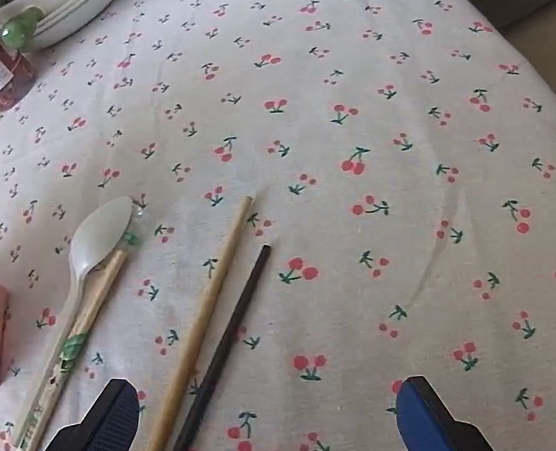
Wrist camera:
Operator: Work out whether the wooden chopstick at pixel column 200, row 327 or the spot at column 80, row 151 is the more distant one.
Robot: spot at column 80, row 151
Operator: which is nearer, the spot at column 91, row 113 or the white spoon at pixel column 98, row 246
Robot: white spoon at pixel column 98, row 246
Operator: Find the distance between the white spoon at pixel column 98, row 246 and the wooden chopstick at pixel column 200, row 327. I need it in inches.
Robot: 3.1
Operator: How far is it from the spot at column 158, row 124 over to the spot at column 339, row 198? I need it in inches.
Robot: 5.3
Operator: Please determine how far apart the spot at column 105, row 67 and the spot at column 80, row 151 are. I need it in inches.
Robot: 3.6
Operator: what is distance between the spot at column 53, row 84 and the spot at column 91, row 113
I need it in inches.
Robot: 3.3
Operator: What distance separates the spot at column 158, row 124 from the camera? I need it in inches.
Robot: 10.3
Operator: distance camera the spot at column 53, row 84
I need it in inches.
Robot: 12.7
